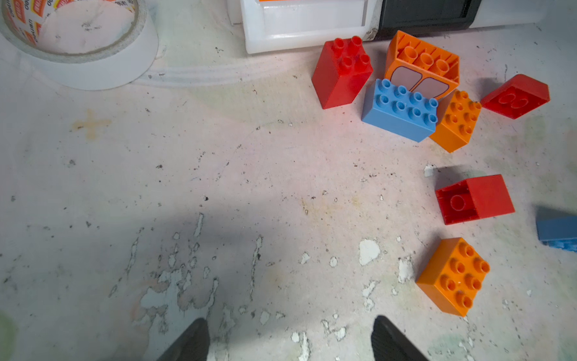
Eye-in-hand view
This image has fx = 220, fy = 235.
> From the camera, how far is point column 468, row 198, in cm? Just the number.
18
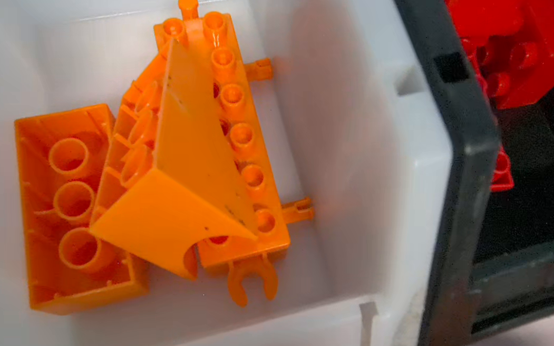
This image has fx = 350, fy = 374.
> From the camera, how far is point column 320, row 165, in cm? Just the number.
13
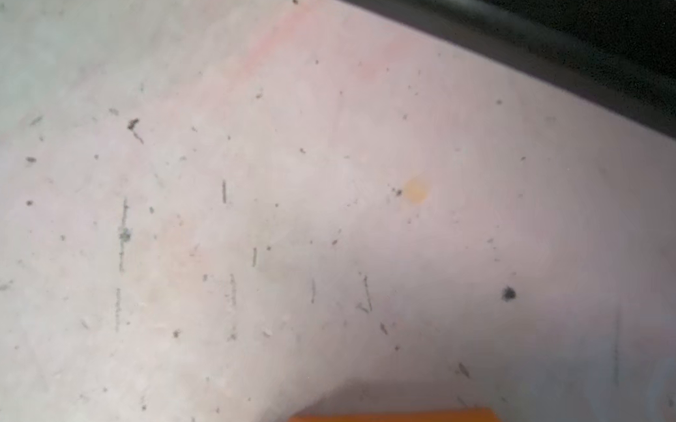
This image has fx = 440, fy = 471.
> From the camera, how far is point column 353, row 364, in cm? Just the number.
11
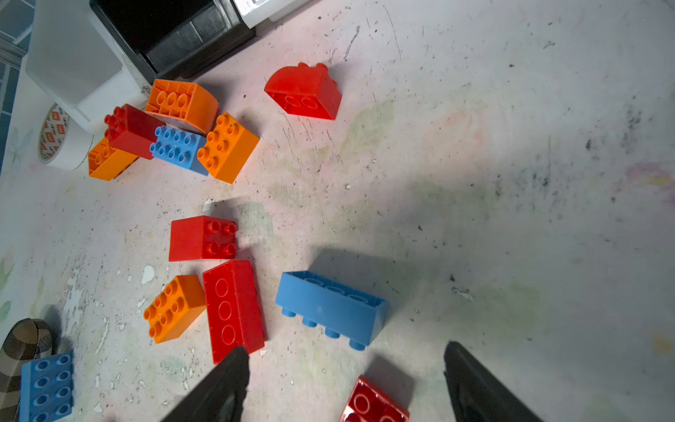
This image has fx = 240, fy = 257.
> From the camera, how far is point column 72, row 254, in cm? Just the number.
32
